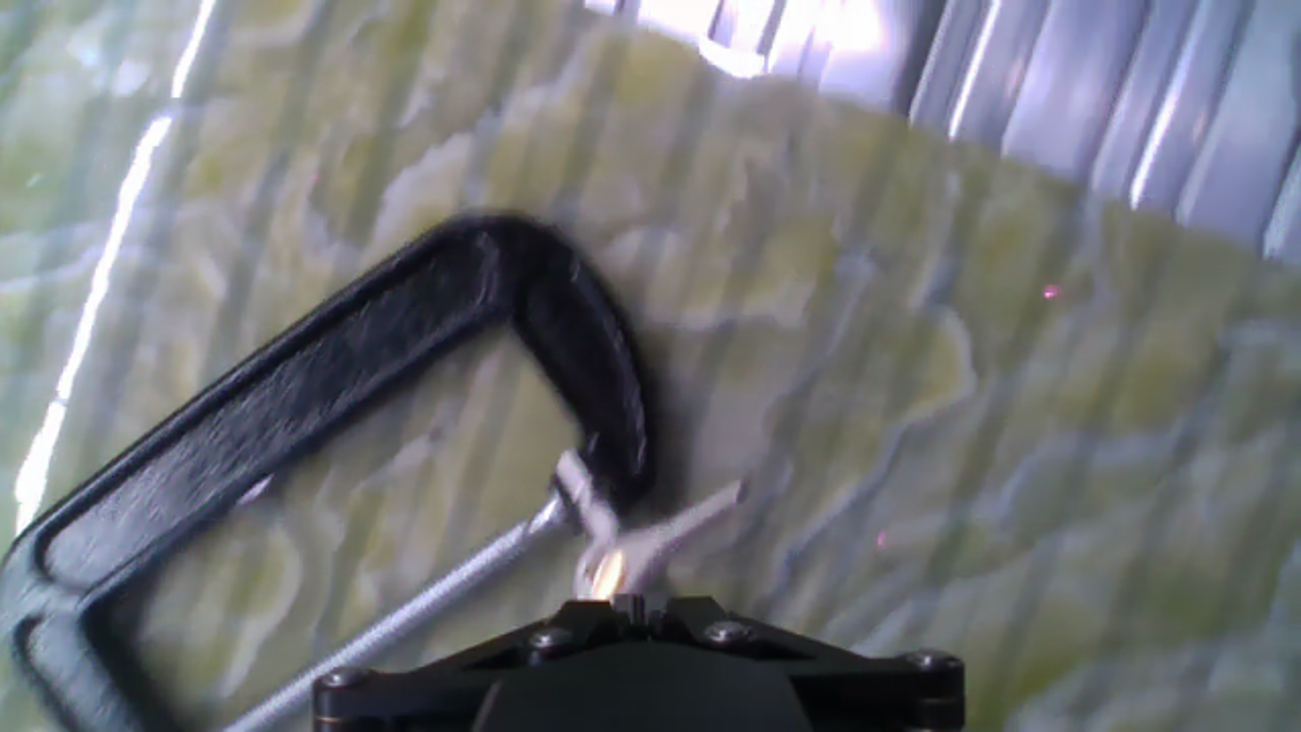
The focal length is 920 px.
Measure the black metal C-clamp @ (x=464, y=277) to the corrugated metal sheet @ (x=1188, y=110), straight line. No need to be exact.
Around 0.31 meters, point to point.
